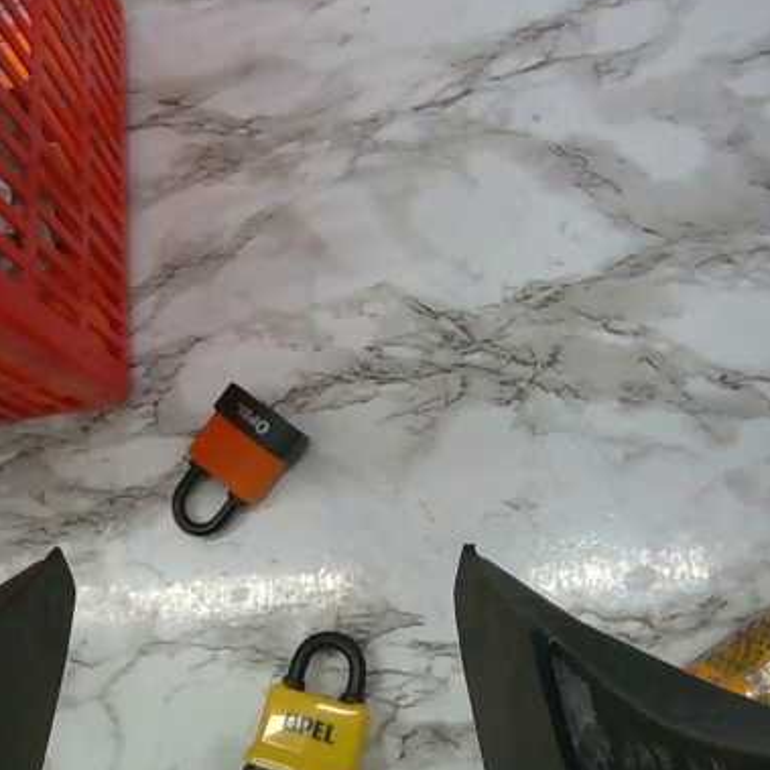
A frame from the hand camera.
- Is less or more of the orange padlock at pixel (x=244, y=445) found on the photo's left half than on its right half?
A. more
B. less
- A. more
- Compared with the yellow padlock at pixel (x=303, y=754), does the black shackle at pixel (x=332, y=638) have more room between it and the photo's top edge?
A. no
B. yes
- A. no
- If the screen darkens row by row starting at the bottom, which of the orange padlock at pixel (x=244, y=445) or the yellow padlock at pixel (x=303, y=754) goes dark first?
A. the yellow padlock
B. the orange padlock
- A. the yellow padlock
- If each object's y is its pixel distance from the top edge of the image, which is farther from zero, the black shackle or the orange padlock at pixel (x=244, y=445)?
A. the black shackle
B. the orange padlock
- A. the black shackle
